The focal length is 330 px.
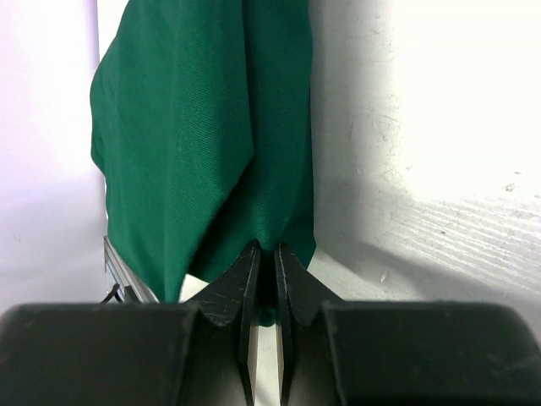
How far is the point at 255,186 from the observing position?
0.465 ft

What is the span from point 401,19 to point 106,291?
32.69 inches

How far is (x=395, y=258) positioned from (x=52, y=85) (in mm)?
680

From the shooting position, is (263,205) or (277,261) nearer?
(277,261)

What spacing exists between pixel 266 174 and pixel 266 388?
17.7 centimetres

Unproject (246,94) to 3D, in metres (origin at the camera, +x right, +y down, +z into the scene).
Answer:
(-0.009, -0.044, 0.135)

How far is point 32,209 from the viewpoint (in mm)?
641

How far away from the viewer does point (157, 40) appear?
19.2cm

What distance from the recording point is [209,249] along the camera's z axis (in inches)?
6.30

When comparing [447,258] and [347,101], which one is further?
[347,101]

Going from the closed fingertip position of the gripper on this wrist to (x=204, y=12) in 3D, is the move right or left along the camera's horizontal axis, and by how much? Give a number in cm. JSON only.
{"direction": "left", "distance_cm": 2.2}

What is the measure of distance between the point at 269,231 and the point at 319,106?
74mm

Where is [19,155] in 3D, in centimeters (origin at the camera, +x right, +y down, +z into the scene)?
(-45.6, -8.6, 60.3)

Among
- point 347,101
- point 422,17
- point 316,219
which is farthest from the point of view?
point 316,219

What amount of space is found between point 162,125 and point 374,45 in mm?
121

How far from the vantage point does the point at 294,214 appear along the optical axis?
155 mm

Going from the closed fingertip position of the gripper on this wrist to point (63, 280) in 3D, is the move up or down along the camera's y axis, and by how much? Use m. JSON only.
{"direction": "down", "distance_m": 0.152}

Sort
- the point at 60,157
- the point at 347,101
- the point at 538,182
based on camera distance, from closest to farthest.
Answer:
the point at 538,182, the point at 347,101, the point at 60,157

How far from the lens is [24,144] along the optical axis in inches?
23.71

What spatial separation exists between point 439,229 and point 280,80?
0.291ft

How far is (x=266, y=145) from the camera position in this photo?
0.469ft

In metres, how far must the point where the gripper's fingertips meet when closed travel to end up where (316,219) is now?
0.04

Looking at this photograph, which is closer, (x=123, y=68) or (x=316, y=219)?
(x=316, y=219)

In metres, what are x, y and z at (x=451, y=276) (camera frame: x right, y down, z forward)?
(0.069, 0.028, 0.125)

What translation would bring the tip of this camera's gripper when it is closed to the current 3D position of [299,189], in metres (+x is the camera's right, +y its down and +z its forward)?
(0.017, -0.024, 0.008)

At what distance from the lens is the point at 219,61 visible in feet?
0.43

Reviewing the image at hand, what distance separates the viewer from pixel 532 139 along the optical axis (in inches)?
3.93
